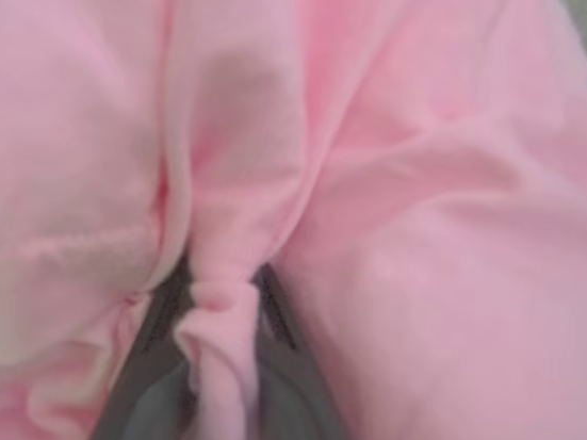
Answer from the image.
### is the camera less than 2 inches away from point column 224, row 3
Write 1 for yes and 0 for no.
0

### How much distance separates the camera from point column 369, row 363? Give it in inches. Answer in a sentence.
The estimated depth of point column 369, row 363 from the camera is 3.3 inches.

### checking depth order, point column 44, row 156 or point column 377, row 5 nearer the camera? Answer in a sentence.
Comparing how far point column 44, row 156 and point column 377, row 5 are from the camera, the nearer is point column 44, row 156.

